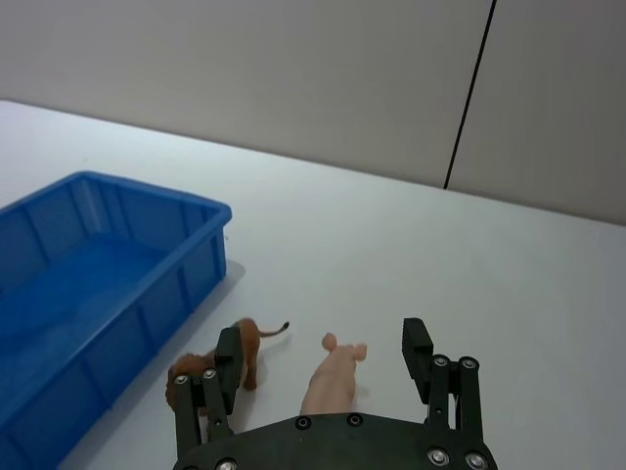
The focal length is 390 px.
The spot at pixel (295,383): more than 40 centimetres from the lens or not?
no

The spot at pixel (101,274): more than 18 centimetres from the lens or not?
yes

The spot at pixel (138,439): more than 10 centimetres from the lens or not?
yes

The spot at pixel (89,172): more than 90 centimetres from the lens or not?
no

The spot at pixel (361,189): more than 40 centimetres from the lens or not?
yes

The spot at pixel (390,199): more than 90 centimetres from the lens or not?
no

